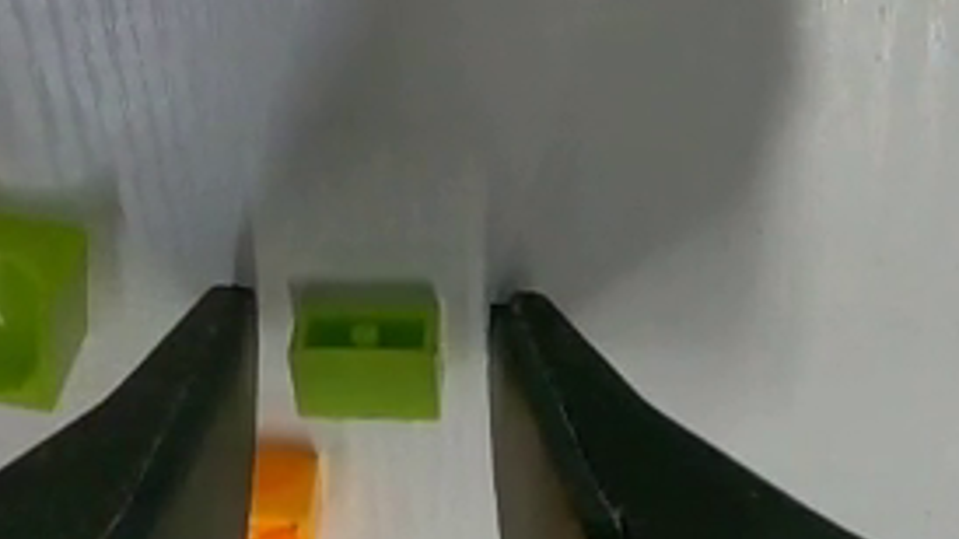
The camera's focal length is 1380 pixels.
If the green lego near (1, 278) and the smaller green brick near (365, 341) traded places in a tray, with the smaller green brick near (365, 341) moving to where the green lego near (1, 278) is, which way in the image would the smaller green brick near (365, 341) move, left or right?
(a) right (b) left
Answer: b
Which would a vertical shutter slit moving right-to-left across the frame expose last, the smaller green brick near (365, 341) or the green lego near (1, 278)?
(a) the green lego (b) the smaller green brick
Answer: a
